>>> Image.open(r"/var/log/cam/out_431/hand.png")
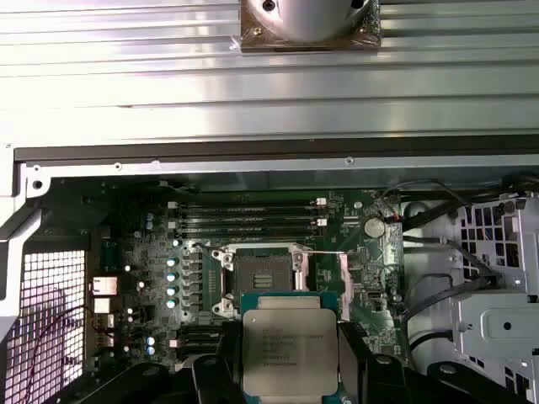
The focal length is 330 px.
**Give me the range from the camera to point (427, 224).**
357 mm.

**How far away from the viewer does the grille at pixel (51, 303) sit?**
258 mm.

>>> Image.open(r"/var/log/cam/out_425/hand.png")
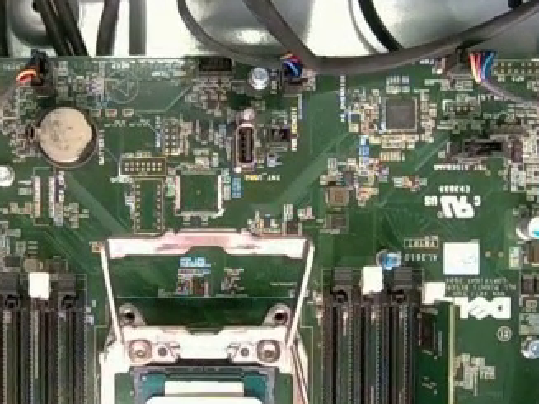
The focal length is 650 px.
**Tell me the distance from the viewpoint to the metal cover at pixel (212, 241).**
236 mm.

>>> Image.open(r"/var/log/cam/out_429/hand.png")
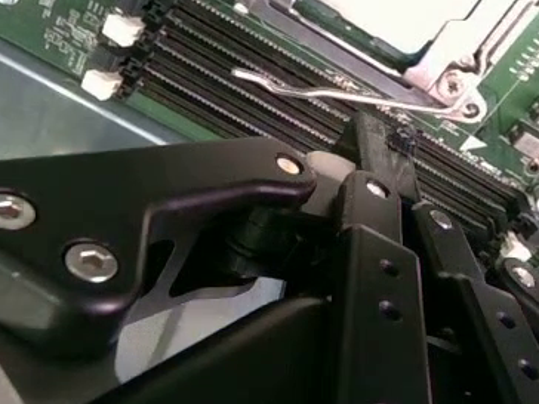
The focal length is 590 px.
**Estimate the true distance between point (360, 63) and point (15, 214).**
131 mm.

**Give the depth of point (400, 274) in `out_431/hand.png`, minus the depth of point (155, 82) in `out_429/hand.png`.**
139 mm.

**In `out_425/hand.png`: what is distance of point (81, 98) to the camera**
239 mm.

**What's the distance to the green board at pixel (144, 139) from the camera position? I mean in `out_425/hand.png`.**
240 mm.

